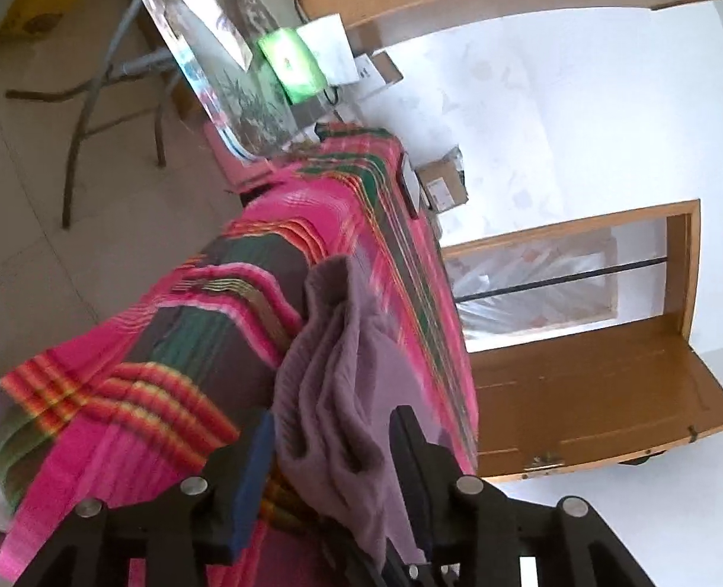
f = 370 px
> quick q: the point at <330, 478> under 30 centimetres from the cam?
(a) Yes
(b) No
a
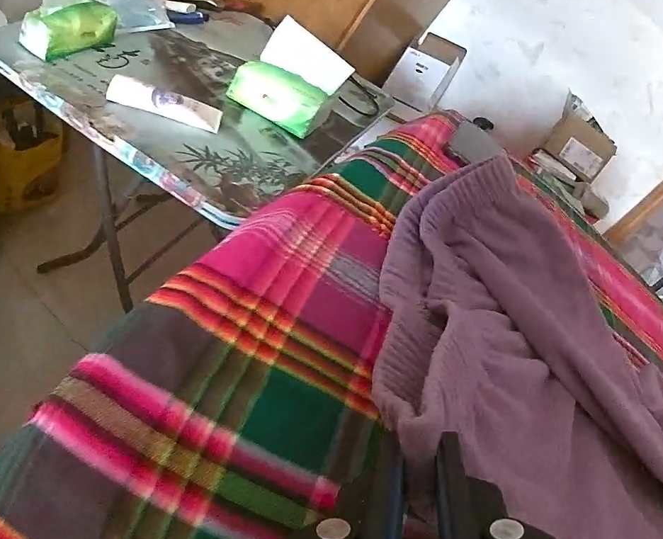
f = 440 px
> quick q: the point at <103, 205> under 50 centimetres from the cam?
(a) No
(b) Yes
a
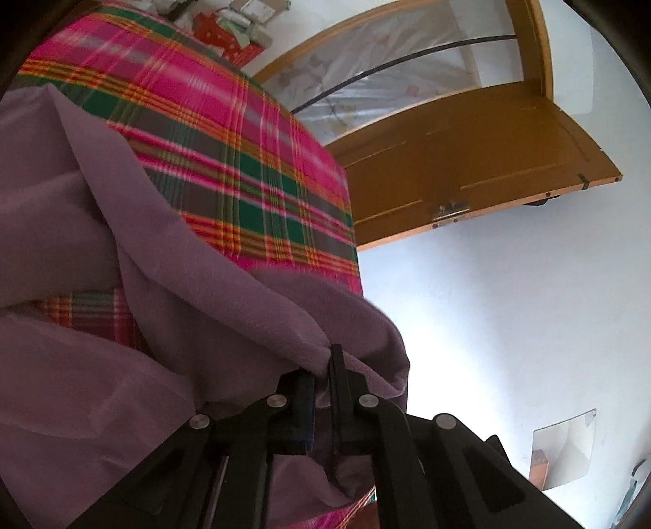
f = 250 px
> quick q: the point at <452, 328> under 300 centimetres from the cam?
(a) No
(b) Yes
b
